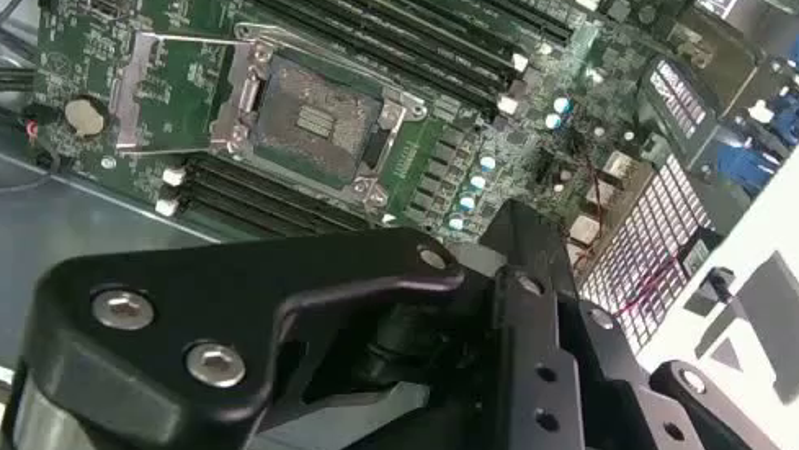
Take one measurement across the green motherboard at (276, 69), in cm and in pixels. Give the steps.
Real span ~ 31.6 cm
Endpoints: (38, 69), (646, 69)
Span in pixels = 646 - 38 = 608 px
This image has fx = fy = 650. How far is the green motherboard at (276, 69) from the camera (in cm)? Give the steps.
Depth = focal length * real span / span in pixels = 650 * 31.6 / 608 = 33.8 cm
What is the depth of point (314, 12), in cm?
31.5
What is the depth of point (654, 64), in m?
0.32
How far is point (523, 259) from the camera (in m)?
0.14
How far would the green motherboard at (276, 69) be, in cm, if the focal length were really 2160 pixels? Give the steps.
Depth = focal length * real span / span in pixels = 2160 * 31.6 / 608 = 112.3 cm
